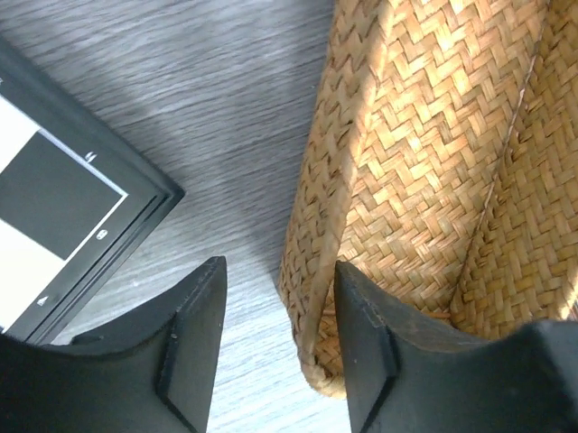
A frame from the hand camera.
**Question:** What depth does the camera see the spot at column 33, row 199 at? Roughly is fine.
**Answer:** I'd say 135 millimetres.

**Question:** Tell me the distance between the spot at column 510, row 325 and the spot at column 9, row 147. Roughly is fine.
**Answer:** It comes to 210 millimetres.

**Question:** Note to self: check how much farther the spot at column 256, row 112 is from the camera than the spot at column 9, row 147. Roughly is fine.
**Answer:** Depth difference is 34 millimetres.

**Question:** distance from camera to the spot at column 427, row 158? Roughly is fine.
**Answer:** Looks like 183 millimetres.

**Question:** For this image, is the spot at column 510, row 325 less than 430 millimetres away from the camera?
**Answer:** Yes.

**Question:** What depth would a depth sensor at the camera report for the spot at column 84, row 25? Roughly is fine.
**Answer:** Somewhere near 140 millimetres.

**Question:** Let me know the depth of the spot at column 281, row 170. Roughly is fine.
**Answer:** The depth is 173 millimetres.

**Question:** Could you work out the distance between the spot at column 256, row 112 and the spot at column 33, row 199? Roughly is fine.
**Answer:** Close to 89 millimetres.

